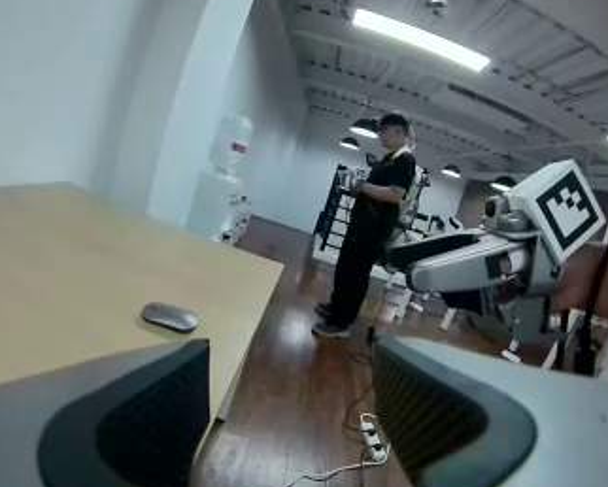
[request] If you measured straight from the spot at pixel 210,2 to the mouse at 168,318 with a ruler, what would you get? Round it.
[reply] Just about 1.43m.
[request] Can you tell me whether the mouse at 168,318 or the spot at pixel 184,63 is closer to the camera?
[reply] The mouse at 168,318, by the look of it.
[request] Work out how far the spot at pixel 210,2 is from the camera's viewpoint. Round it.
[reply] I'd estimate 1.06m.
